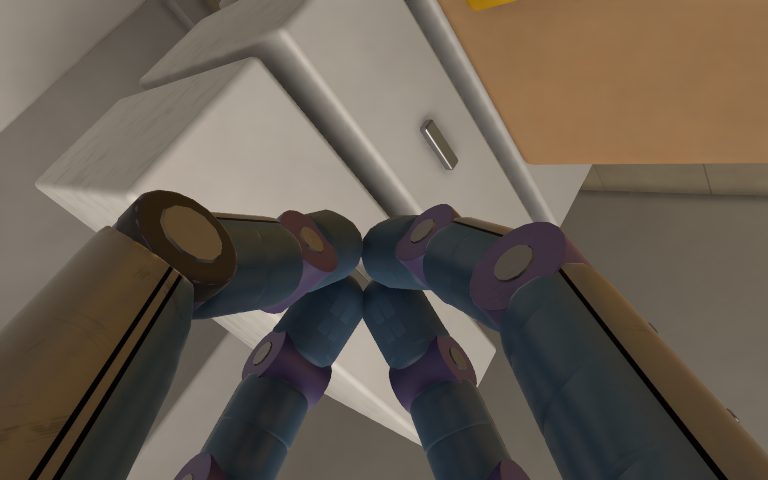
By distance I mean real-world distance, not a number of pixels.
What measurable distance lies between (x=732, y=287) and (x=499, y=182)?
738mm

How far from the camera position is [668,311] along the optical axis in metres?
1.304

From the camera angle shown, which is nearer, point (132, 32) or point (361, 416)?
point (361, 416)

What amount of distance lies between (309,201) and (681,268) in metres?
1.111

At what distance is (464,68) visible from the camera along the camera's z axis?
85.0cm

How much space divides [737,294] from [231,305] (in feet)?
4.680

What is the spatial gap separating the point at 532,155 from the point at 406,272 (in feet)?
0.869

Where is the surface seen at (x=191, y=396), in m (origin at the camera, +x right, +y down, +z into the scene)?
(-0.587, 0.477, 1.607)

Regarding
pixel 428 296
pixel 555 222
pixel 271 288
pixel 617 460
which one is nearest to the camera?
pixel 617 460

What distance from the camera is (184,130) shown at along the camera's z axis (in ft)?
1.830

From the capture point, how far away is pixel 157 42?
78.94 inches

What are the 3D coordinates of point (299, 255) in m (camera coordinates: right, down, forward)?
(-0.020, 0.004, 0.125)

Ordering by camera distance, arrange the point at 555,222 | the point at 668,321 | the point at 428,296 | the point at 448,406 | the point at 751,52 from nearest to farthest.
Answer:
1. the point at 448,406
2. the point at 751,52
3. the point at 428,296
4. the point at 555,222
5. the point at 668,321

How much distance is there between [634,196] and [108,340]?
172.3 centimetres

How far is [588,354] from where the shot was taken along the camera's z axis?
0.073 metres

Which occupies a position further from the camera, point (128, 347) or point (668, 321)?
point (668, 321)

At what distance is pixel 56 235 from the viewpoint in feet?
6.057

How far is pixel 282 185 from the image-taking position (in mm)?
638

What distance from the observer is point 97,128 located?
0.892 m

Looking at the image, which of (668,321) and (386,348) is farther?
(668,321)

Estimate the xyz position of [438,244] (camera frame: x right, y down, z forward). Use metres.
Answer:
(0.013, 0.001, 0.126)

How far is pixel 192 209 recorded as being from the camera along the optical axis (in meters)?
0.100

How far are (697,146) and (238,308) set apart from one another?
0.937 ft
